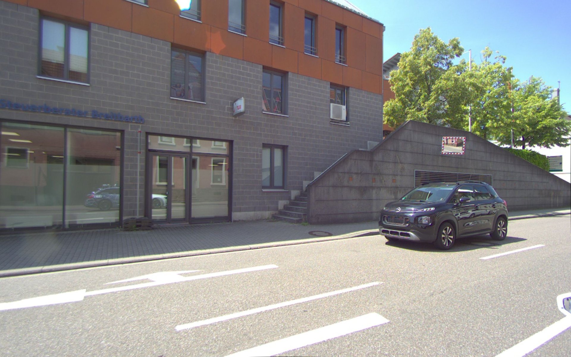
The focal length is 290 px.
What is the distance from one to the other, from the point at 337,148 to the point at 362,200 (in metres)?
3.01

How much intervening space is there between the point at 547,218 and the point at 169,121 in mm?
16411

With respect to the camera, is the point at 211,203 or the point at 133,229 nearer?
the point at 133,229

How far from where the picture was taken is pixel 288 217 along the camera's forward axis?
1066 centimetres

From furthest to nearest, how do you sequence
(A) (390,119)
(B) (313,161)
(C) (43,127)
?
1. (A) (390,119)
2. (B) (313,161)
3. (C) (43,127)

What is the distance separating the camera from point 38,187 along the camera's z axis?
828 centimetres

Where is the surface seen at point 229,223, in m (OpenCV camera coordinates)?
(-1.98, 1.42, 10.04)

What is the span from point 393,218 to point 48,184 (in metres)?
9.78

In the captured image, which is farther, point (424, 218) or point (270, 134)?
point (270, 134)

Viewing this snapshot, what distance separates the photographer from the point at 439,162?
14384 millimetres

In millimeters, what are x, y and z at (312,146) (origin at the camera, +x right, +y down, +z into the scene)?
(1079, -1443, 12904)

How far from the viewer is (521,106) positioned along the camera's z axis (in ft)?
81.8

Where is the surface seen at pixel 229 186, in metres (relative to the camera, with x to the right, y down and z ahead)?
(-2.22, 0.20, 11.13)

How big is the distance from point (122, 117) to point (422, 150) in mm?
12326

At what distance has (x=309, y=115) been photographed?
1285 centimetres

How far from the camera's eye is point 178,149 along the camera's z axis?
10176 millimetres

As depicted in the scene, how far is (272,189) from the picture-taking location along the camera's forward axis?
11.9 m

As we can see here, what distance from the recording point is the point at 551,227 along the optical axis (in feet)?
33.3

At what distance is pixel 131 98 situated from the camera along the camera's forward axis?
9.24 metres

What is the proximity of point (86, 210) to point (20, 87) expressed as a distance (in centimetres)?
357

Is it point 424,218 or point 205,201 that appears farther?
point 205,201

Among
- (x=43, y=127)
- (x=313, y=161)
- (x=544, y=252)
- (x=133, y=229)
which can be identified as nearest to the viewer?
(x=544, y=252)

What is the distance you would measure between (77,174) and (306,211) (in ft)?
23.8
